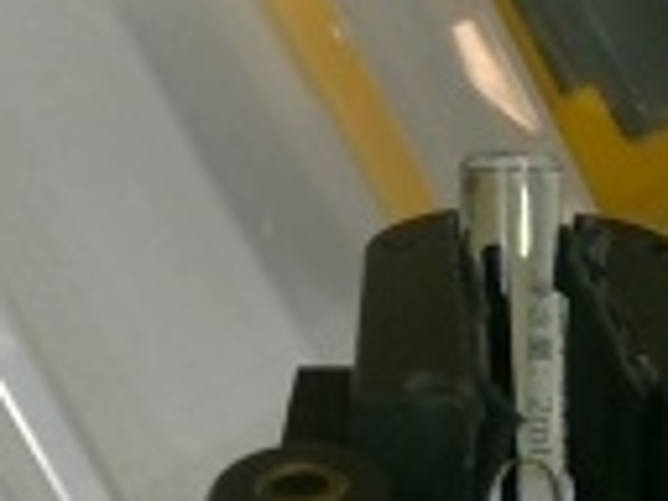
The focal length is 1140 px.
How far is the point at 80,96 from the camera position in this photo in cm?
32.6

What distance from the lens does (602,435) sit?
0.085 meters

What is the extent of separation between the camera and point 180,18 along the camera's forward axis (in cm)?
33.2

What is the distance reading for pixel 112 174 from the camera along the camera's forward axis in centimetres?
32.7

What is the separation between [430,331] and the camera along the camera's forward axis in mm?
87

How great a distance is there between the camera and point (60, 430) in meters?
0.322

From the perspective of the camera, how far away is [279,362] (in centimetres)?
33.5

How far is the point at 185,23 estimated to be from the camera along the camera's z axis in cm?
33.2

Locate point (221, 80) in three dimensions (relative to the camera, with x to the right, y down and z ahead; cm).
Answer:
(-3.2, -4.9, 33.3)

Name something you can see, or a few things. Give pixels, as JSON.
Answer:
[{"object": "small clear glass vial", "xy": [514, 232]}]
